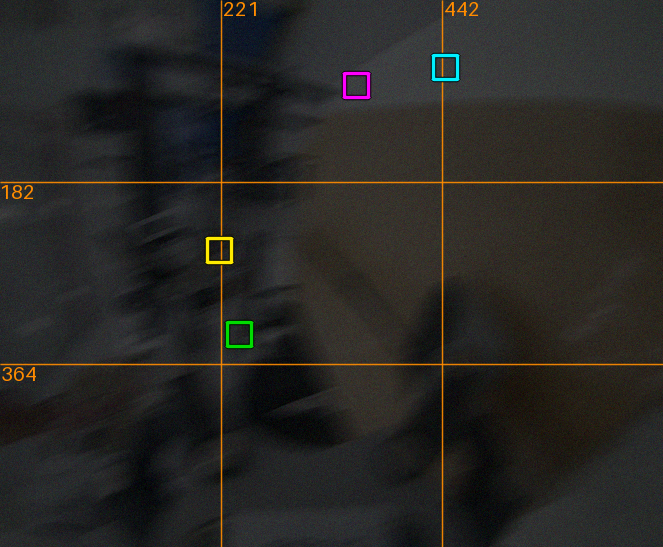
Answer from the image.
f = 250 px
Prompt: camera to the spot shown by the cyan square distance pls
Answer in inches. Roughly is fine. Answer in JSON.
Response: {"estimate_in": 11}

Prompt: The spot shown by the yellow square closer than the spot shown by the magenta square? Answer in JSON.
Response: {"estimate": true}

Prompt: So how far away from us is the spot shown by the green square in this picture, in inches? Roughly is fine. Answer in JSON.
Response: {"estimate_in": 16}

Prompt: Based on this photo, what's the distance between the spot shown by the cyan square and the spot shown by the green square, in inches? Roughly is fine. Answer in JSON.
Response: {"estimate_in": 19}

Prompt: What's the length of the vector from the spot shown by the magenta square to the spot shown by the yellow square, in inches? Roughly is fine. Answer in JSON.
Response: {"estimate_in": 17}

